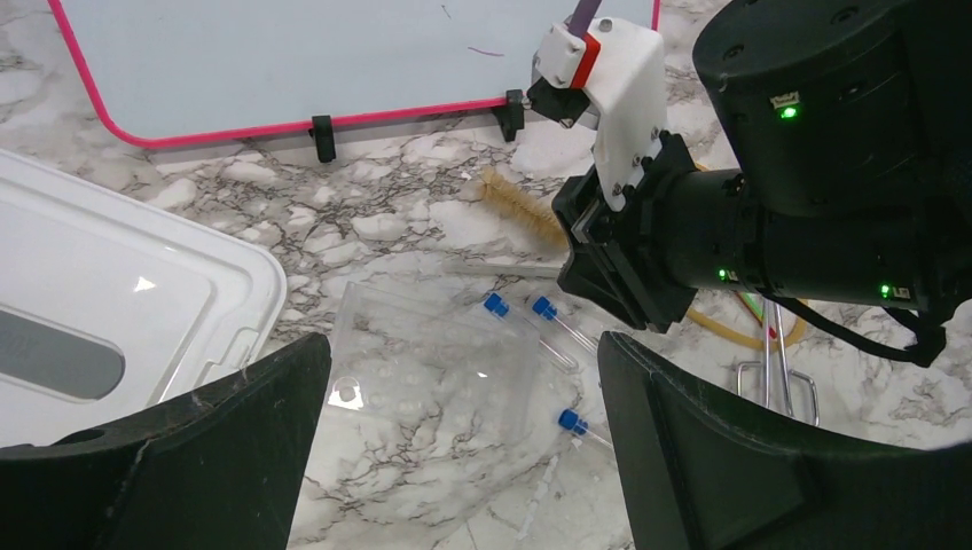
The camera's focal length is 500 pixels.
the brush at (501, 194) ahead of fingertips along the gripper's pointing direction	21.7 cm
